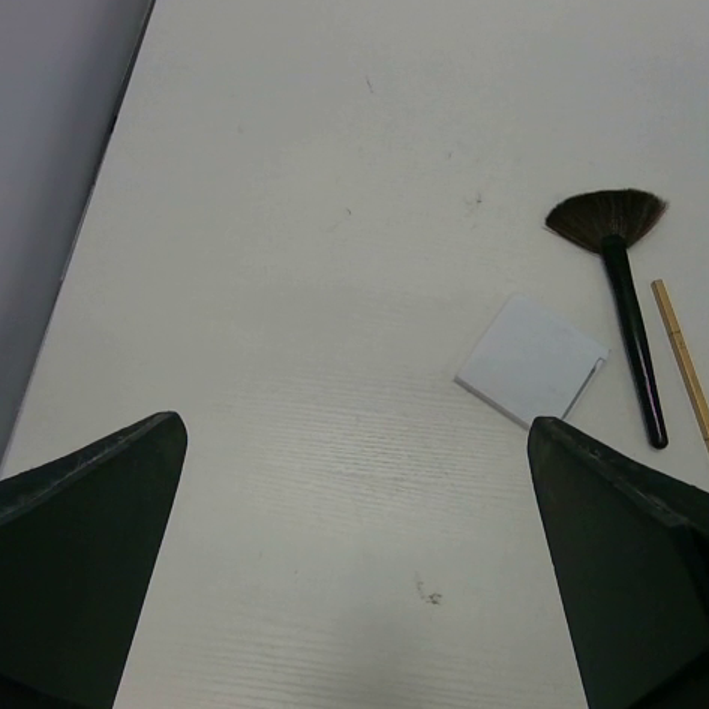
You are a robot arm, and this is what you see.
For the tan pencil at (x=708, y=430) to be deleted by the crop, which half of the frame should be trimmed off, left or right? Right.
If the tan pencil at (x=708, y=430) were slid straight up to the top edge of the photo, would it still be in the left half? No.
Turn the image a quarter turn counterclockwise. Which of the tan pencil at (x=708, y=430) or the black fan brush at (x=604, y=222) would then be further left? The black fan brush.
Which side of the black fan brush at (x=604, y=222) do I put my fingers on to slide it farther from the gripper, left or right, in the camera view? Left.
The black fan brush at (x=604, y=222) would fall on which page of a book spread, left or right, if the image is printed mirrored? Left.
